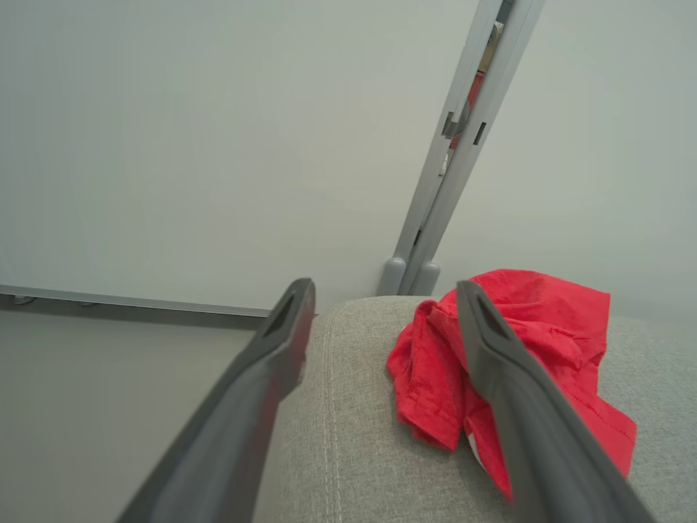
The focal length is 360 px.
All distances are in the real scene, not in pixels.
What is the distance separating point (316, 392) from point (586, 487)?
264 mm

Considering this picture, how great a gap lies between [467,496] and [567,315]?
0.15 meters

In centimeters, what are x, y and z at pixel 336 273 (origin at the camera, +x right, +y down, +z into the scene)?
(-2.1, 2.3, 67.1)

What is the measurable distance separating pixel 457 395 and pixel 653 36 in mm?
626

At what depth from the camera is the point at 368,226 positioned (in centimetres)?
62.1

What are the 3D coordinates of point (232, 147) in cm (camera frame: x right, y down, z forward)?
(-16.7, -16.6, 52.5)

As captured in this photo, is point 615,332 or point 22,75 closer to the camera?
point 615,332

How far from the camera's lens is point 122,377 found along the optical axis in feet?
2.00

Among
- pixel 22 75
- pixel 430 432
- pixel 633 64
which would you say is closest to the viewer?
pixel 430 432

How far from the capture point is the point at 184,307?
26.78 inches

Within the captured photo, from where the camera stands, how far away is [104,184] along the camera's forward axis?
0.54 meters

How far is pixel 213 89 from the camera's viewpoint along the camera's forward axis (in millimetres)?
481

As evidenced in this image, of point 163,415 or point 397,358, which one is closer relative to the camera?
point 397,358

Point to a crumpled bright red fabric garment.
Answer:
(547, 319)

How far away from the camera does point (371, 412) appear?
0.26m

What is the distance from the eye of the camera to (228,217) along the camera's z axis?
586 millimetres

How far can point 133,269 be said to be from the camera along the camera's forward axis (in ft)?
2.04

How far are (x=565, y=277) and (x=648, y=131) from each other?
0.32m
